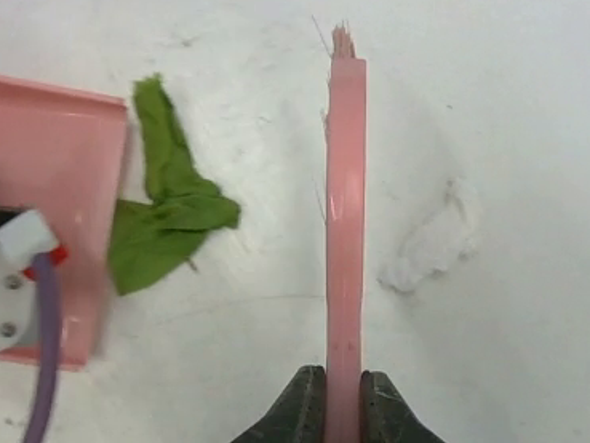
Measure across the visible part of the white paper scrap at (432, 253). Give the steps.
Real span: about 7.4 cm
Opposite edges: (402, 293), (476, 196)
Span in pixels = sqrt((476 - 402)^2 + (293 - 196)^2) = 122 px
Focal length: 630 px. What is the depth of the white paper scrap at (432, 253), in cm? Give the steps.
Depth = focal length * real span / span in pixels = 630 * 7.4 / 122 = 38.2 cm
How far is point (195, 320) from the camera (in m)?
0.360
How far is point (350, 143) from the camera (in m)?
0.156
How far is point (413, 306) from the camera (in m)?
0.381
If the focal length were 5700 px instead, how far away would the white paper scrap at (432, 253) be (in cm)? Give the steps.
Depth = focal length * real span / span in pixels = 5700 * 7.4 / 122 = 345.7 cm
